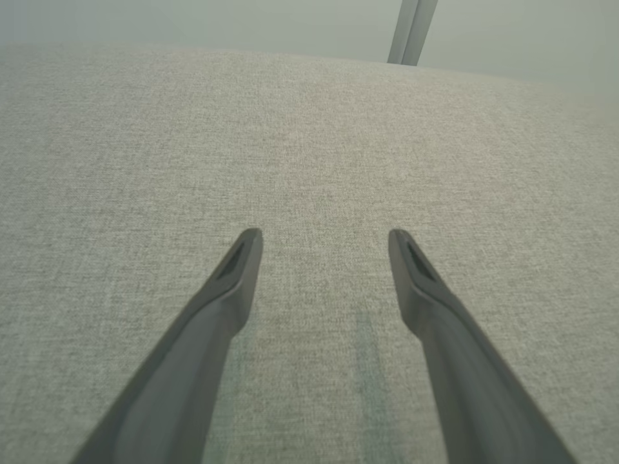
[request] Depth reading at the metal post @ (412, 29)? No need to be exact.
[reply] 61 cm
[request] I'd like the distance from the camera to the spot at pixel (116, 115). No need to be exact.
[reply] 20 cm
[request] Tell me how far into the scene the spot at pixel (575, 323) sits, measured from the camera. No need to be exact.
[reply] 14 cm
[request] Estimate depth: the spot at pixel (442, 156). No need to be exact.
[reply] 21 cm
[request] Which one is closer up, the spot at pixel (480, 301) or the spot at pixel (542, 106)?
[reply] The spot at pixel (480, 301)
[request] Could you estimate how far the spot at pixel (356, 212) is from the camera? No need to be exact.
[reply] 17 cm
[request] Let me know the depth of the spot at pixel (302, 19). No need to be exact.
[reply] 57 cm
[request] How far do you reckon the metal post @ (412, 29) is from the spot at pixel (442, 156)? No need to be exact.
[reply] 55 cm
